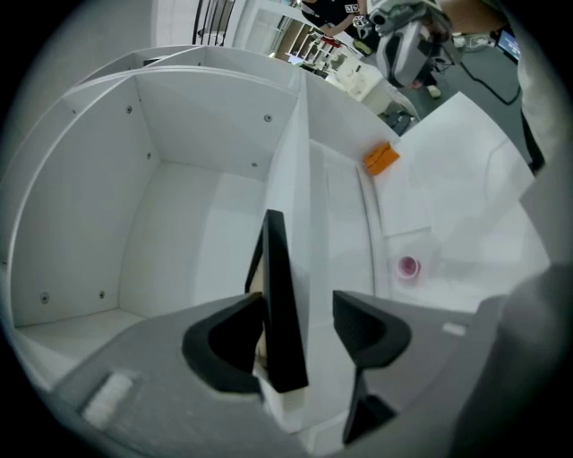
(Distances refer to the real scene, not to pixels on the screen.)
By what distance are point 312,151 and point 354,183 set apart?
233 mm

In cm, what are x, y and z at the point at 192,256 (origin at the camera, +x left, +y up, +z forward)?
(21.1, -6.3, 25.4)

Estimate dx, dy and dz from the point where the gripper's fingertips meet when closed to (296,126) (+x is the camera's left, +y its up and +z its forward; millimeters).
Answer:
(0, 180, 37)

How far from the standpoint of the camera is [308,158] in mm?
135

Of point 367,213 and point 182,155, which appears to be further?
point 367,213

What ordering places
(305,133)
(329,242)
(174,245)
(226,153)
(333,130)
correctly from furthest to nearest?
(333,130) > (329,242) > (226,153) > (174,245) > (305,133)

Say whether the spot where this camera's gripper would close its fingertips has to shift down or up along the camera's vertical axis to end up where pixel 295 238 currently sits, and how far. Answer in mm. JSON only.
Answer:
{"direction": "up", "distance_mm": 44}

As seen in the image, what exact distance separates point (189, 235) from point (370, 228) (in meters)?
0.594

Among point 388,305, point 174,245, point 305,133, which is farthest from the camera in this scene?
point 174,245

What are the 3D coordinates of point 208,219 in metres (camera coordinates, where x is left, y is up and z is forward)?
(0.193, 0.018, 0.289)

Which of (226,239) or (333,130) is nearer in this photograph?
(226,239)

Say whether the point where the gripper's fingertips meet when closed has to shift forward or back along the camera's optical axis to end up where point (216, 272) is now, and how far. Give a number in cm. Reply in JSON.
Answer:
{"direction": "forward", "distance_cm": 15.4}

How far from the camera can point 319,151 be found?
536mm

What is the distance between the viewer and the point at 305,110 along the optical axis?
0.162 meters

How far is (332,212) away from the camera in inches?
17.83

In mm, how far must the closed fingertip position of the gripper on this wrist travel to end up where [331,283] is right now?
304

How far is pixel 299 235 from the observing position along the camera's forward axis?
4.49 inches

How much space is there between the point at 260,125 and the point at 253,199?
180 mm

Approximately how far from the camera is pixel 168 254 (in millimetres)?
232

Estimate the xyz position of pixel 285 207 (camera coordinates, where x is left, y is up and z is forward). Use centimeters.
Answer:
(0.5, 2.0, 13.3)

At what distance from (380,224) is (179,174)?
723 millimetres

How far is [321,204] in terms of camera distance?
0.446m

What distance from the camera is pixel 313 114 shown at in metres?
0.426

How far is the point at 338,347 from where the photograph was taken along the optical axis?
0.302 metres

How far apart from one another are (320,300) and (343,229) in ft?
0.799

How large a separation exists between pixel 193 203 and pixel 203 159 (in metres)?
0.116

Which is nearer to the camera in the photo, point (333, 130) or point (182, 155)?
point (182, 155)
